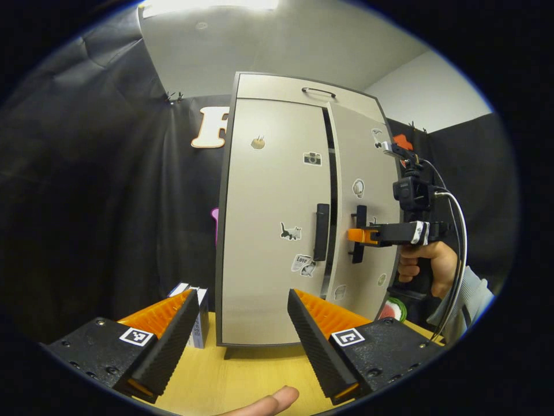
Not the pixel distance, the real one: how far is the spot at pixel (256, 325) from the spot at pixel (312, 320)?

approximately 42.3 centimetres

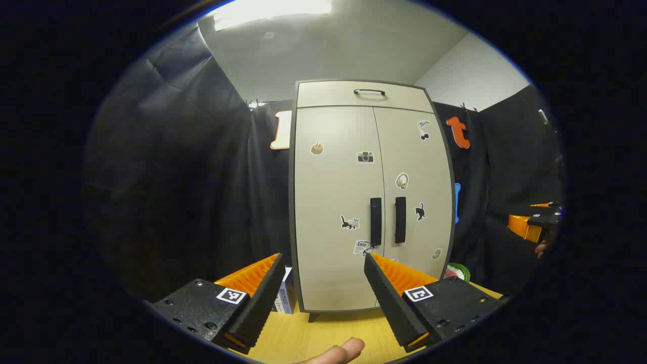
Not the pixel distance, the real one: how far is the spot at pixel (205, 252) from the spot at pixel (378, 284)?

approximately 75.8 centimetres

